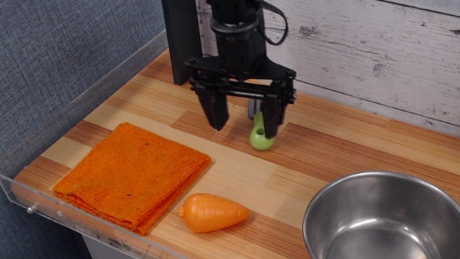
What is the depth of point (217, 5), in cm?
41.9
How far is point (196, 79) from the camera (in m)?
0.487
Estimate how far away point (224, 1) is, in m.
0.415
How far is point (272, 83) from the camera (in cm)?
46.4
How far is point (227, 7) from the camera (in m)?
0.418
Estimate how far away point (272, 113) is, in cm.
47.0
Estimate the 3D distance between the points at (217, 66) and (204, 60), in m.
0.018
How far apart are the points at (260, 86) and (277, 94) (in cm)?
2.6
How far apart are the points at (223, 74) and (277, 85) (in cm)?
4.8
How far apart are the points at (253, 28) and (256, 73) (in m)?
0.042
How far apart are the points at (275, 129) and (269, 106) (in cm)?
2.6
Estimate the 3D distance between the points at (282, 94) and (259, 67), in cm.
3.1
